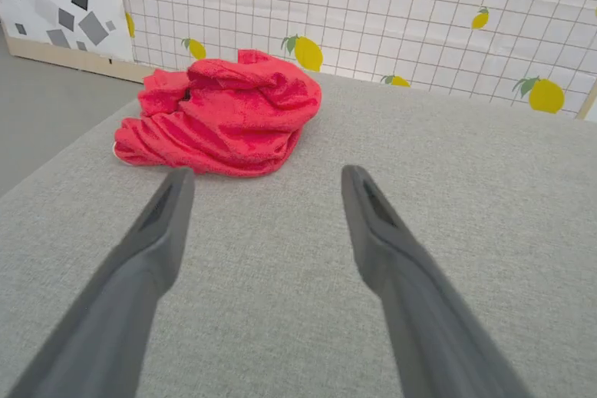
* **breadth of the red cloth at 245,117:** 95 mm.
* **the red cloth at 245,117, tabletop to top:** 79 mm.
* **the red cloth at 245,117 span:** 159 mm.
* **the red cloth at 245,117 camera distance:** 316 mm.
